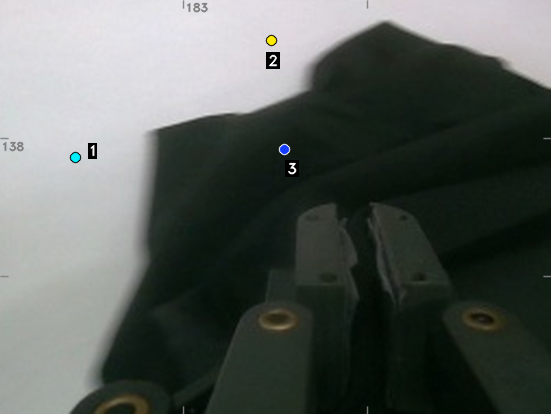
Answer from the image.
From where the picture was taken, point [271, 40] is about 0.299 m away.
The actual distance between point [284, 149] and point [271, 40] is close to 0.116 m.
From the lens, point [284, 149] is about 0.214 m away.
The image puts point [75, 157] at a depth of 0.209 m.
